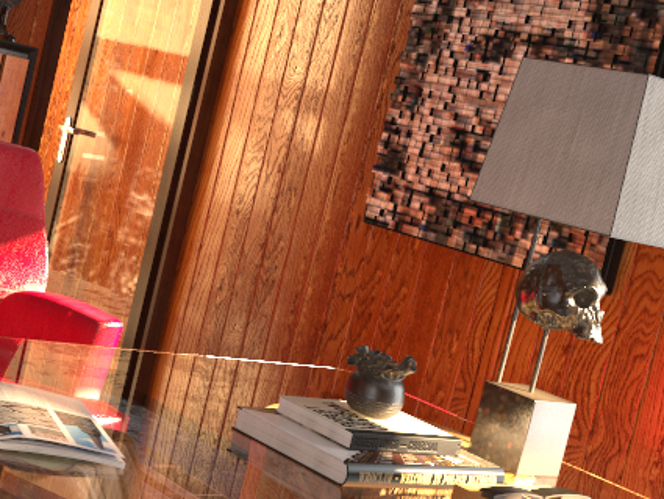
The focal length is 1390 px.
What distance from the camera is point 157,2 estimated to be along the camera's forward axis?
205 inches

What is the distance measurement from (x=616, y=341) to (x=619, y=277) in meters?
0.17

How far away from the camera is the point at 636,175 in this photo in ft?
7.78

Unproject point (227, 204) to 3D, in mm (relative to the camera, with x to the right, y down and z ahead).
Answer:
(-372, -161, 4909)

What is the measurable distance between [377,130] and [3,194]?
150cm

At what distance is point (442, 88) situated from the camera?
4.14 m

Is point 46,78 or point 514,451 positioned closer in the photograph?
point 514,451

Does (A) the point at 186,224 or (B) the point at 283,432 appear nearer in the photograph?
(B) the point at 283,432

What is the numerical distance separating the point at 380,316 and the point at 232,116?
1.06 m

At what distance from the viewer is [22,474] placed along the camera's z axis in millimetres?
1770

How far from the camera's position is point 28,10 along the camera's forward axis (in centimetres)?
446

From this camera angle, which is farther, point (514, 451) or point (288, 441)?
point (514, 451)

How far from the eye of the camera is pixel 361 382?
2.35 metres

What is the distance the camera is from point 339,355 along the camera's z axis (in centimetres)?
441

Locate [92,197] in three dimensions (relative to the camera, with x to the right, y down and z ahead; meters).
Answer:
(-0.93, -0.20, 5.32)

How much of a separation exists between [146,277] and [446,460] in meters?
2.92

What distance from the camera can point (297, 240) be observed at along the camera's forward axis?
182 inches

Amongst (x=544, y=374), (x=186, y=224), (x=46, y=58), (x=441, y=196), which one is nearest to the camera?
(x=544, y=374)

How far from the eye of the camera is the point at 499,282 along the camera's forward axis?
13.1 ft

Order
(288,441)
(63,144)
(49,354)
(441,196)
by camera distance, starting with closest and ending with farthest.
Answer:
1. (288,441)
2. (49,354)
3. (441,196)
4. (63,144)

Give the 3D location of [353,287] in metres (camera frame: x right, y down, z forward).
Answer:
(0.07, 0.12, 4.40)

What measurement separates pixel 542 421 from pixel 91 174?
123 inches

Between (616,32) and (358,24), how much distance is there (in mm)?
1043
